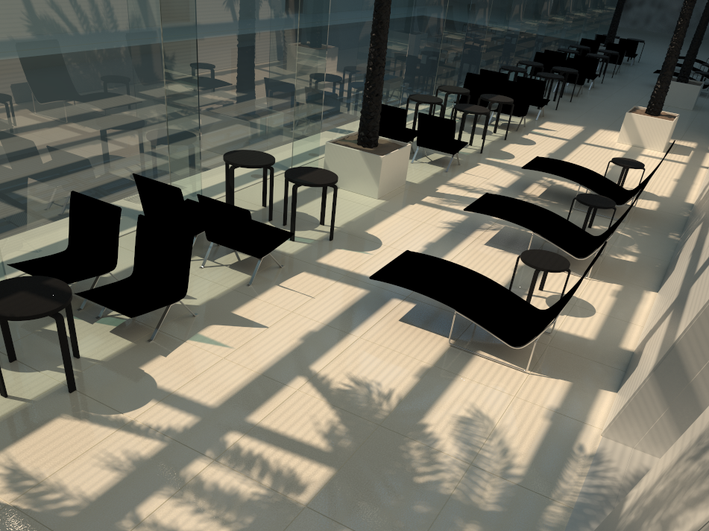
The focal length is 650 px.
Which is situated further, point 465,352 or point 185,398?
point 465,352

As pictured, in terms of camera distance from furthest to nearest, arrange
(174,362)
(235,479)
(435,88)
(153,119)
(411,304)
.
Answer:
(435,88) > (153,119) > (411,304) > (174,362) > (235,479)

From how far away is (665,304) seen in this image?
6.87m

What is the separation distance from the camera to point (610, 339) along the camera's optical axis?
7.04m

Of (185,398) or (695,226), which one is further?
(695,226)

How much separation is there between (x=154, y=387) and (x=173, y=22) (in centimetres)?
443

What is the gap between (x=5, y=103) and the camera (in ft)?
21.2

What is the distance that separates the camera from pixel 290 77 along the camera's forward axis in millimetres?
10467

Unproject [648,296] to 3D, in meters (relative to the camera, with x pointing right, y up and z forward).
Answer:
(3.63, -0.40, 8.14)

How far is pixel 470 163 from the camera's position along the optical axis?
12646 millimetres

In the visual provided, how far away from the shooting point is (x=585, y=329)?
7197mm

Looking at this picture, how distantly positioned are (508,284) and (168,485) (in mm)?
5003

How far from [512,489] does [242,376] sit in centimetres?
252

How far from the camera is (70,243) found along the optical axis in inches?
277

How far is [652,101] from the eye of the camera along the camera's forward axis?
15.2 meters

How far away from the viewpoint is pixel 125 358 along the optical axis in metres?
5.79

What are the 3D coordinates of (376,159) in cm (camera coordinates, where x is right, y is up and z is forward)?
(32, 155, 1013)

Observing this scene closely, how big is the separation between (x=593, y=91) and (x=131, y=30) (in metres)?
16.7

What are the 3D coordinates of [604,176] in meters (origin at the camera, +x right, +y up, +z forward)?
(4.17, 1.44, 11.36)

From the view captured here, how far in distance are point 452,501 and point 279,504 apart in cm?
127

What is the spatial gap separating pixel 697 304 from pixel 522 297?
9.18 ft

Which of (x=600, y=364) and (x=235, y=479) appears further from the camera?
(x=600, y=364)

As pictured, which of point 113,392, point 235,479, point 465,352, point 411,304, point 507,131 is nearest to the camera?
point 235,479
